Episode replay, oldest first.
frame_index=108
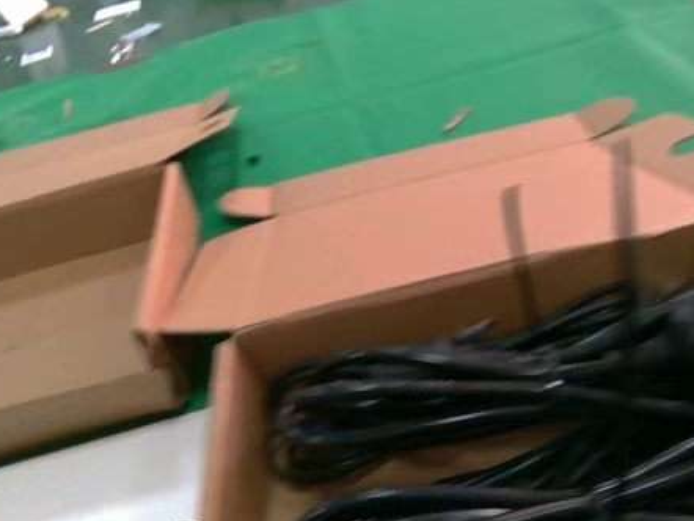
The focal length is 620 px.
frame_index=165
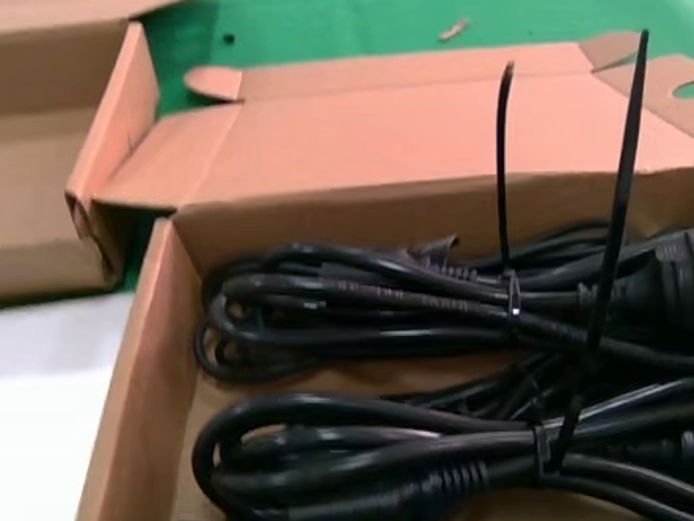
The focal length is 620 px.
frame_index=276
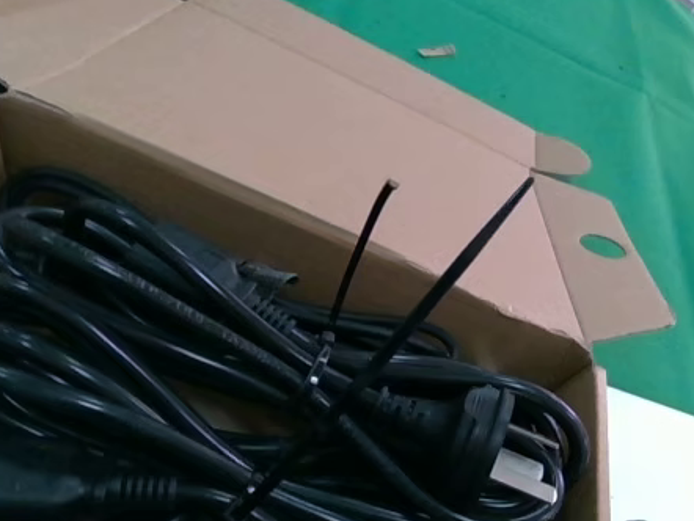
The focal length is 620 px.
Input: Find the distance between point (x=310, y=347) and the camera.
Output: 8.1 in.
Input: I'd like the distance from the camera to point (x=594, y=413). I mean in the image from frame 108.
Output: 8.7 in.
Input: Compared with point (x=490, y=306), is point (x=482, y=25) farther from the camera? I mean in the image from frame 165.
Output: Yep.
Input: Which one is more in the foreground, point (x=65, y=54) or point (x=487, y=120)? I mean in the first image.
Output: Point (x=487, y=120).
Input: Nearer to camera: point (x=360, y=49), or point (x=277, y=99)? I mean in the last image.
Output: Point (x=277, y=99).
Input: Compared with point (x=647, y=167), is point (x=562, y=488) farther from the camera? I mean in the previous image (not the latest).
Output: Nope.
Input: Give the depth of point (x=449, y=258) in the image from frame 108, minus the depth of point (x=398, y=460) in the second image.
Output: 4.8 in.
